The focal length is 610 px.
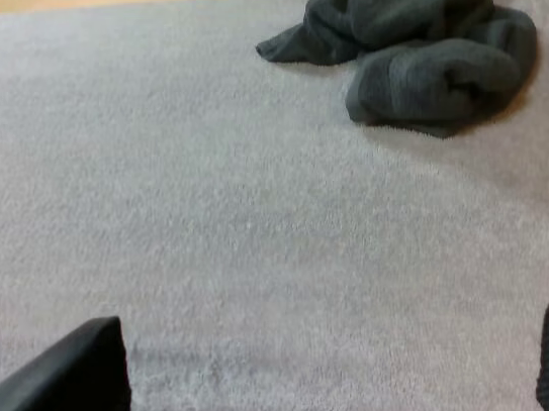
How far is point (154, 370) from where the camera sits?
389 mm

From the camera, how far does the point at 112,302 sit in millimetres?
434

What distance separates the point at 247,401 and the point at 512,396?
0.487 feet

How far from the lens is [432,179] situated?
45.3cm

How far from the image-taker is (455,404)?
0.33 metres

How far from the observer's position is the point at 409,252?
0.41 metres

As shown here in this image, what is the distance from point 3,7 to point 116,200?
43.7 cm

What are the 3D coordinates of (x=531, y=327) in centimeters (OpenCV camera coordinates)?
(15.0, 7.2, 35.6)

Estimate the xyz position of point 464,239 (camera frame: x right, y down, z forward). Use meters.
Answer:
(0.127, 0.023, 0.409)

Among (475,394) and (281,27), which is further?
(281,27)

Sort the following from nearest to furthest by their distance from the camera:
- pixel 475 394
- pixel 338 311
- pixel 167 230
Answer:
pixel 475 394, pixel 338 311, pixel 167 230

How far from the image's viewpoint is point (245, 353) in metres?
0.38

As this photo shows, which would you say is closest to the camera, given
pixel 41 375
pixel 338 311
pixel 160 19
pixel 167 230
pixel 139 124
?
pixel 41 375

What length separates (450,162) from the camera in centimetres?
46.1

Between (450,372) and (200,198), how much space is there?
23.4cm

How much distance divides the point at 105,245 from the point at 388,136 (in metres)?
0.24

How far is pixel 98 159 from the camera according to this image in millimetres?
548

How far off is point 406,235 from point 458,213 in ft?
0.13

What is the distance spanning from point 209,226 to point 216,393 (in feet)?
0.45

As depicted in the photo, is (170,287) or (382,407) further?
(170,287)

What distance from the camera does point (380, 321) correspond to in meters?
0.38

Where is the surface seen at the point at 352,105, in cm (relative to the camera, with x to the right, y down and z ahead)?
(6.2, -8.0, 49.3)
